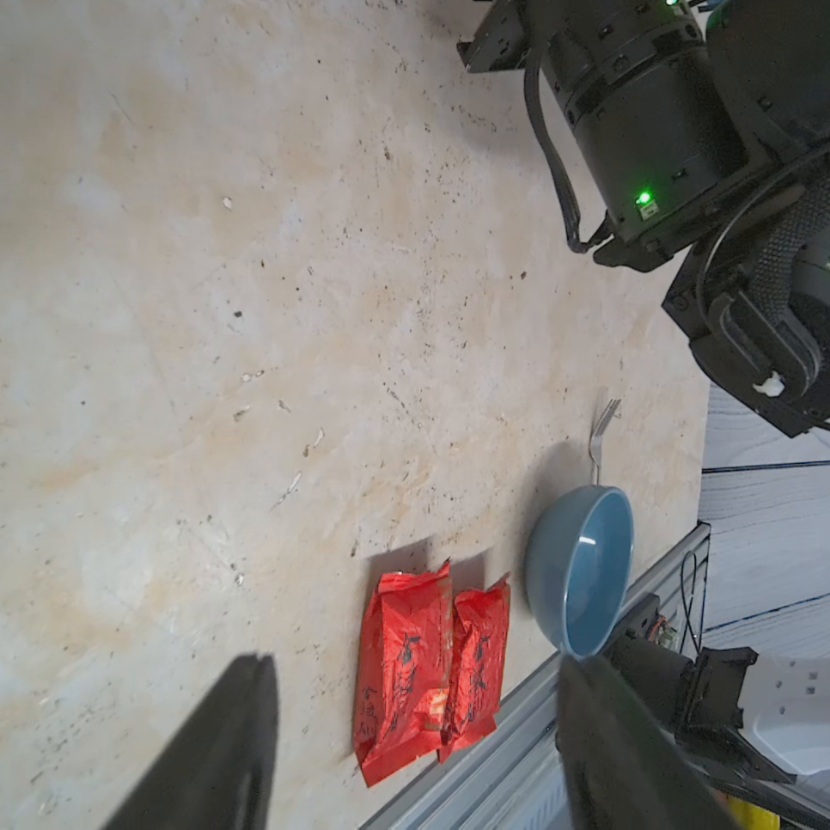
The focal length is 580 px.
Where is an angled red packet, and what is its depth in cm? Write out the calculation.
Pixel: (402, 692)
Edges: (396, 771), (410, 575)
Apparent span = sqrt((410 - 396)^2 + (771 - 575)^2) = 196 px
Actual span ≈ 9.8 cm
Distance = focal length * actual span / apparent span = 580 * 9.8 / 196 = 29.0 cm
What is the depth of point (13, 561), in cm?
17.8
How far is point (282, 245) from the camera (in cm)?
23.9
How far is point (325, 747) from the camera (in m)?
0.287
